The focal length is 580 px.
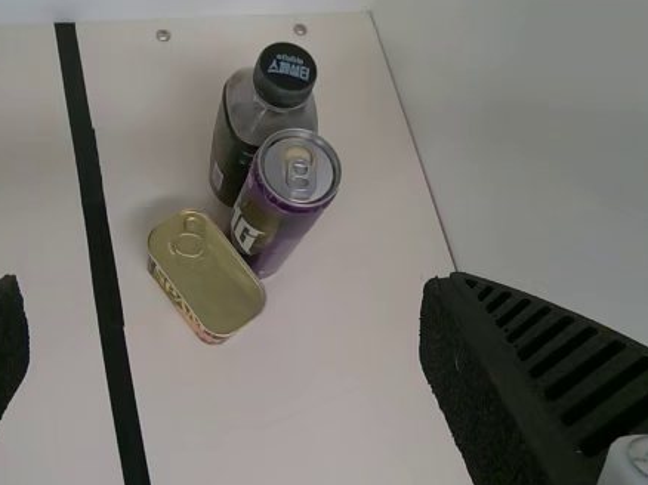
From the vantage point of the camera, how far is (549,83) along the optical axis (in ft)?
1.418

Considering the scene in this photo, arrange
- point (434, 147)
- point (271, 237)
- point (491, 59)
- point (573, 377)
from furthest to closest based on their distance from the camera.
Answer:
point (434, 147) → point (491, 59) → point (271, 237) → point (573, 377)

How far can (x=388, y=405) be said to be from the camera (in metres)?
0.487

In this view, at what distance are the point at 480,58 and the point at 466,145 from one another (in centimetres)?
7.3

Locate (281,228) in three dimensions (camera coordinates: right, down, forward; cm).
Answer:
(-2.8, -0.9, 38.4)

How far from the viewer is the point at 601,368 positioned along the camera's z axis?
0.264 feet

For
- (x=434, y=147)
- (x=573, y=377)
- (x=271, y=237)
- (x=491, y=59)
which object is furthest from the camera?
(x=434, y=147)

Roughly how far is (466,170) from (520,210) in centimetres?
7.2

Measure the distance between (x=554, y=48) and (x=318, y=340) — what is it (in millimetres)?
281

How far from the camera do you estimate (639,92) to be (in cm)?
37.0

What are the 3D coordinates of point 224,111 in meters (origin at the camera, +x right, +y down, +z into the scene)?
(-0.071, -0.093, 0.409)

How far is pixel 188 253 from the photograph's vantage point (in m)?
0.431

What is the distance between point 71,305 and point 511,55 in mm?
390

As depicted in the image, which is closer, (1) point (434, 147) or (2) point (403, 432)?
(2) point (403, 432)

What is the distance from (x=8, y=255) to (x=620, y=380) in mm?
456

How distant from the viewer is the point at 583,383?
79mm

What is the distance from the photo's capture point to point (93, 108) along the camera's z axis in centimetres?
49.9

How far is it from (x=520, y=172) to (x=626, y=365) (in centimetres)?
41.2

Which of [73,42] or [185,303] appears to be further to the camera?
[73,42]

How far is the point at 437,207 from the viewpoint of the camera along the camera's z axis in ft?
1.882

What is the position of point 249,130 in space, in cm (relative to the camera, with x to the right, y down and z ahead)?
(-5.1, -7.6, 39.6)

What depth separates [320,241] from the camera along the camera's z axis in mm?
522

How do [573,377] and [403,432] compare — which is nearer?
[573,377]
